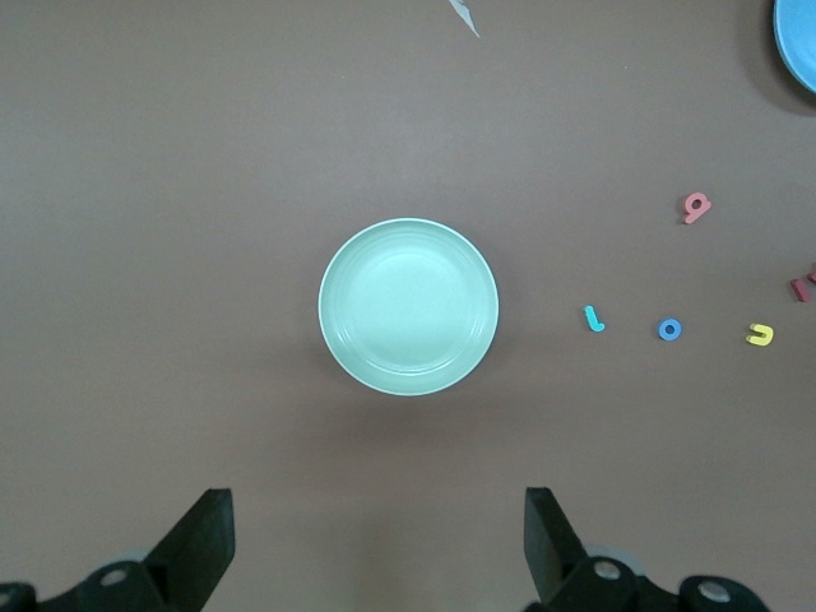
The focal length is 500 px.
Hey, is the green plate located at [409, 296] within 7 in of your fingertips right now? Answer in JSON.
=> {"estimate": false}
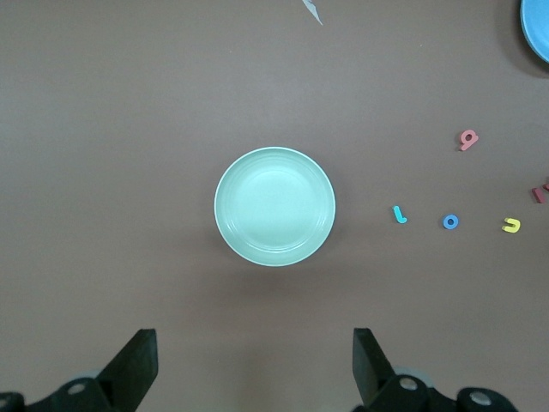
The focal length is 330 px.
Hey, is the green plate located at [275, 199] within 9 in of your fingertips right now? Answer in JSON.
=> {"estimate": false}
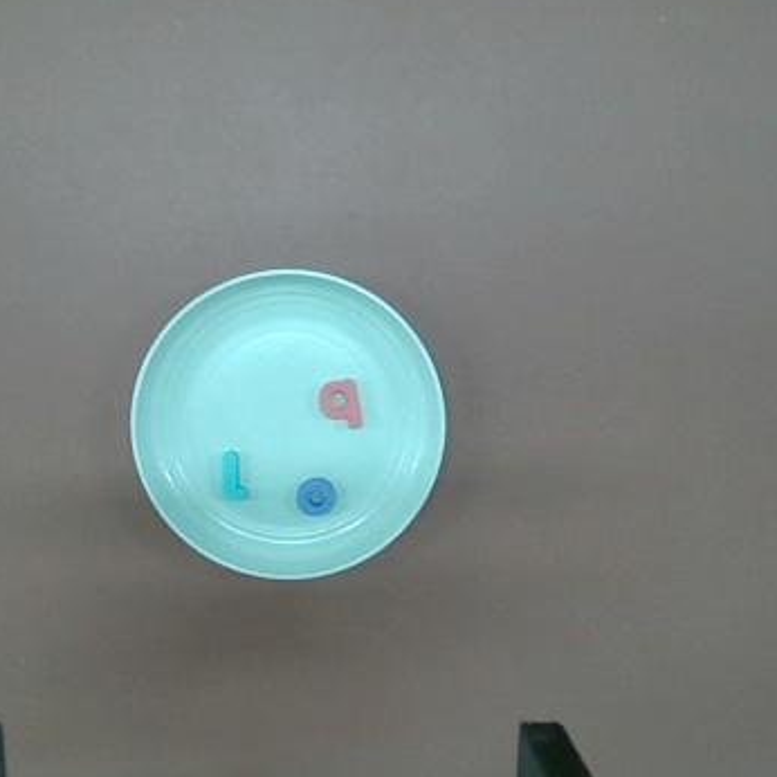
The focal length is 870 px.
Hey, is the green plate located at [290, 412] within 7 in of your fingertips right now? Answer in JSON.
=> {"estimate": false}
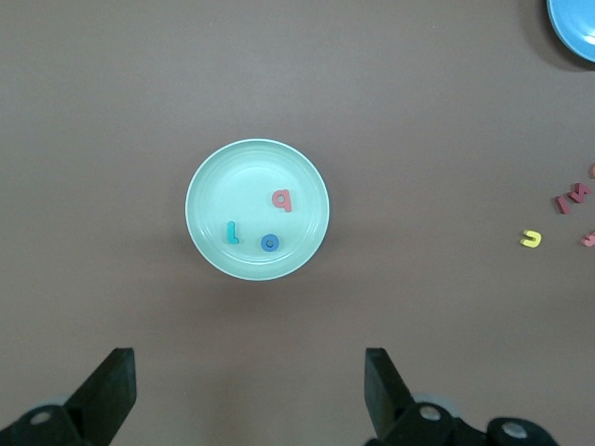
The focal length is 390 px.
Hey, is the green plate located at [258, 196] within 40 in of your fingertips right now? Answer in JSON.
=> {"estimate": true}
